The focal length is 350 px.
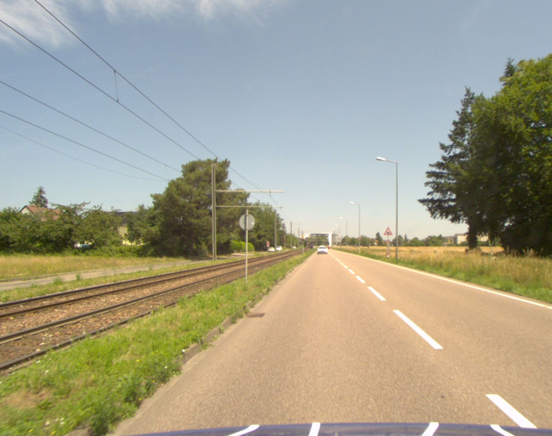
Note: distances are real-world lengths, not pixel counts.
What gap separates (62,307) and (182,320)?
6.30 metres

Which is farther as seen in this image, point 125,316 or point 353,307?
point 125,316

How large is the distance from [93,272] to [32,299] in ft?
47.7

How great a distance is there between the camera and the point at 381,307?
870 cm

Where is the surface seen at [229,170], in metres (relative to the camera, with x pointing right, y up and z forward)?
(-6.01, 6.37, 50.20)

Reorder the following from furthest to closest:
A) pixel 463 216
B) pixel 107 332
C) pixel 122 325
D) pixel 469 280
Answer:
pixel 463 216 > pixel 469 280 > pixel 122 325 > pixel 107 332

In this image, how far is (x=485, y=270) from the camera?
557 inches

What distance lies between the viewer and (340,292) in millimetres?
11820

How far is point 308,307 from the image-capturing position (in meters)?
9.36

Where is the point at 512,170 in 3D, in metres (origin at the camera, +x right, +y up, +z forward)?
(18.53, 3.70, 25.54)

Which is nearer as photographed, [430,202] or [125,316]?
[125,316]

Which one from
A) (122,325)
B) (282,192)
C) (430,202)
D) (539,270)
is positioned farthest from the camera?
(430,202)

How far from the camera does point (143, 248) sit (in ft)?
170

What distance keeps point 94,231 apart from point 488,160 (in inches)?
1913

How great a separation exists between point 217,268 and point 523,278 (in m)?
23.5

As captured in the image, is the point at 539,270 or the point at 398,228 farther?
the point at 398,228

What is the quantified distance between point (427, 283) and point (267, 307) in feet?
23.6

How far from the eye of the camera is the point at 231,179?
56.4 metres

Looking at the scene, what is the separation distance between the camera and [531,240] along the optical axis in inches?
1077

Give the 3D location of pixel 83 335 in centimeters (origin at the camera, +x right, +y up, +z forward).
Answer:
(-429, -269, 827)

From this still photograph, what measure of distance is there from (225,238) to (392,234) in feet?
122

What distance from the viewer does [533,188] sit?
25672 mm

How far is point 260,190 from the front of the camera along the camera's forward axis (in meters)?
37.6
